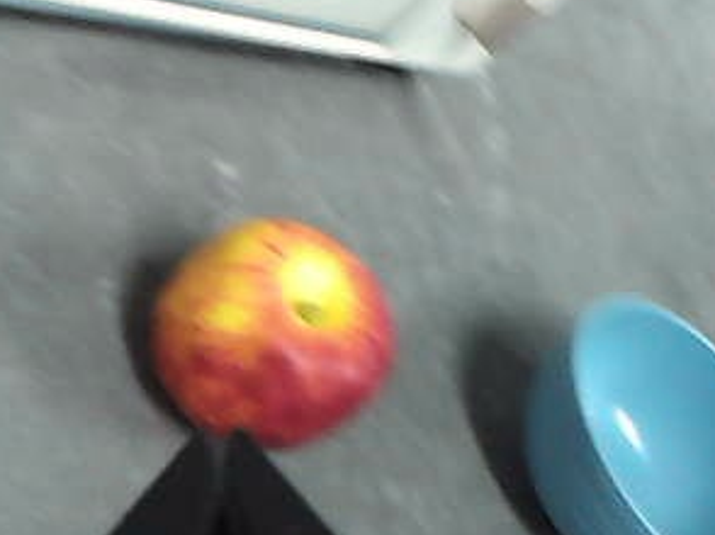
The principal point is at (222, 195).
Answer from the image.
Camera-frame coordinates of the apple (x right, y forward, z up), in cm? -> (1.5, 33.0, -4.0)
